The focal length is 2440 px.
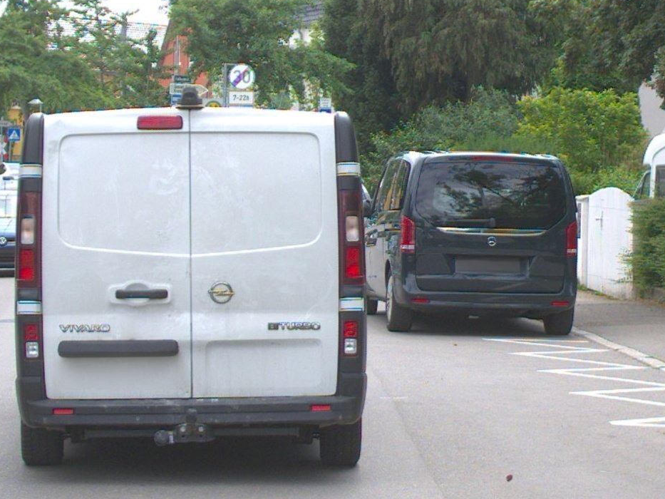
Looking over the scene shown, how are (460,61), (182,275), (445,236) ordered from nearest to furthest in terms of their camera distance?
(182,275)
(445,236)
(460,61)

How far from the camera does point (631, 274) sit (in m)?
33.9

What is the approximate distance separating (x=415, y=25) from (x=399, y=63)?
264 centimetres

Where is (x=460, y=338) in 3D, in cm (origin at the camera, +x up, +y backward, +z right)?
(-86, -2376, 125)

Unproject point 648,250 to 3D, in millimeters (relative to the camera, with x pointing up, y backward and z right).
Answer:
(-16, -32102, 4153)

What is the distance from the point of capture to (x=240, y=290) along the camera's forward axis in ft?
40.0

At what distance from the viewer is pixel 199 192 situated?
40.0ft

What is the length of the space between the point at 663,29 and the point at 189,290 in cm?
1879

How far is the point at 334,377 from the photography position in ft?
40.1

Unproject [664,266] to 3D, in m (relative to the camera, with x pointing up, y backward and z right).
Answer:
(-0.21, -30.74, 4.18)

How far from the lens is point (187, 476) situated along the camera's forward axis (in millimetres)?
12790

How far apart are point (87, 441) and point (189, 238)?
132 cm

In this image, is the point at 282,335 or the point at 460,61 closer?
the point at 282,335

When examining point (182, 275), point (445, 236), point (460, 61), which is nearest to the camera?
point (182, 275)

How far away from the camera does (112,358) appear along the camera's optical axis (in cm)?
1210

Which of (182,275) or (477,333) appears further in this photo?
(477,333)

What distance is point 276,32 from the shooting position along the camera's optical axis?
57564 mm

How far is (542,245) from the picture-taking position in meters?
24.2

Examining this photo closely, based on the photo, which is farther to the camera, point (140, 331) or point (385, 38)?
point (385, 38)

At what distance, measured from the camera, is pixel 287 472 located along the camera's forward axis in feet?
42.8

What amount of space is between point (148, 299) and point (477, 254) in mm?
12266

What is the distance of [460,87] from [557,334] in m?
36.8

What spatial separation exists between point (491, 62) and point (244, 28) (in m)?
7.21
